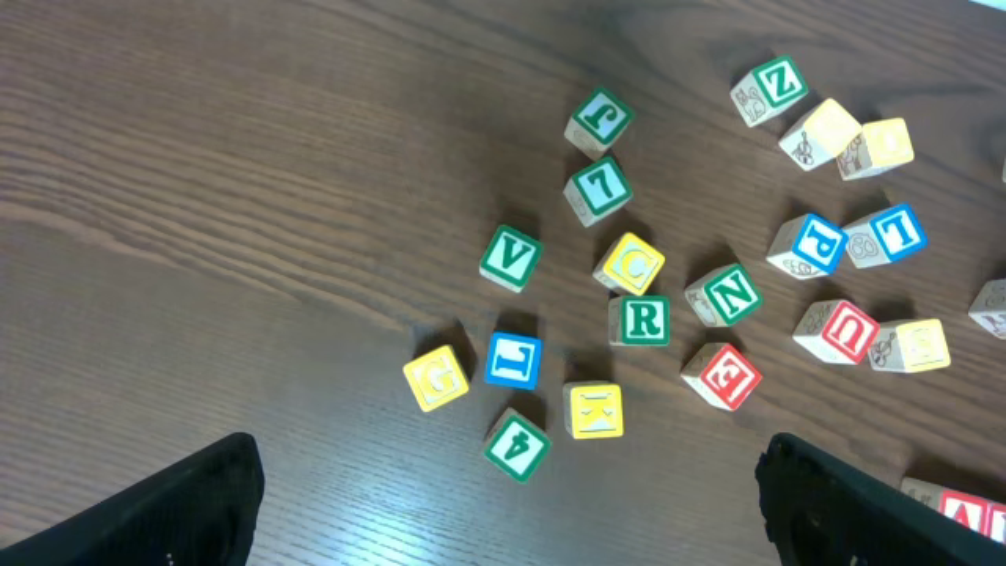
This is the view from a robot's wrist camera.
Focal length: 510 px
Q1. From the camera's view, which side of the blue-framed cube located at [514, 351] faces away from the block located at [771, 88], right or left, so a sideways reach there won't hit the block located at [771, 88]?
1) right
2) left
A1. 2)

Q2. If a tool sweeps the block located at [771, 88] leftward in the camera image, does the block located at [771, 88] get closer to the blue-framed cube located at [514, 351]?
1) yes
2) no
A2. 1)

